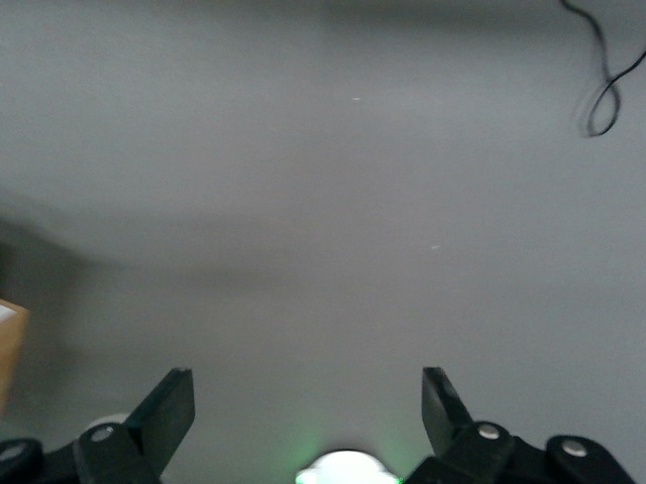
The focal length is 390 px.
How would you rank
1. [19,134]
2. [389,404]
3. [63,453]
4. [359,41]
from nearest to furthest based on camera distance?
[63,453] → [359,41] → [19,134] → [389,404]

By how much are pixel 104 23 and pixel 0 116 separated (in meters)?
0.214

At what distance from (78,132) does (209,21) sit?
256 millimetres

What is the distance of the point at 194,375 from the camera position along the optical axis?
704mm

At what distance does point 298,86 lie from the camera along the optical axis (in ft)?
1.807

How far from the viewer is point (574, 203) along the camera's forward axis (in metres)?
0.595

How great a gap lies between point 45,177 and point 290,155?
0.382 metres

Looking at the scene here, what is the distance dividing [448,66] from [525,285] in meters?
0.367

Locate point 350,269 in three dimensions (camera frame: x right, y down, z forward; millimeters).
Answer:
(41, 42, 635)

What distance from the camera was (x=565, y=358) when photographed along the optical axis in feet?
2.228

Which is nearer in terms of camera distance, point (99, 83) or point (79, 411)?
point (99, 83)

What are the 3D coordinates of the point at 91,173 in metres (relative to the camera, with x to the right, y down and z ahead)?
(-0.360, -0.107, 0.595)

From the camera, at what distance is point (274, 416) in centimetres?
72.8

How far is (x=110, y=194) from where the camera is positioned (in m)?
0.604

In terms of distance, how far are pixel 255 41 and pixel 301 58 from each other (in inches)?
2.60

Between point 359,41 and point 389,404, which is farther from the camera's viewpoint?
point 389,404

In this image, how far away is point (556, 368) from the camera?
685mm

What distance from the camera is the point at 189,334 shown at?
67.8cm

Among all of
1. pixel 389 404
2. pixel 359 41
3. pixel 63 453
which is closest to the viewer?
pixel 63 453

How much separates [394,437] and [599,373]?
0.384m

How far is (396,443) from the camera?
74.2cm

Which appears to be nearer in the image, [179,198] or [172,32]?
[172,32]

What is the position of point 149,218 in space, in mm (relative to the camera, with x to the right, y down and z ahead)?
(-278, -40, 615)
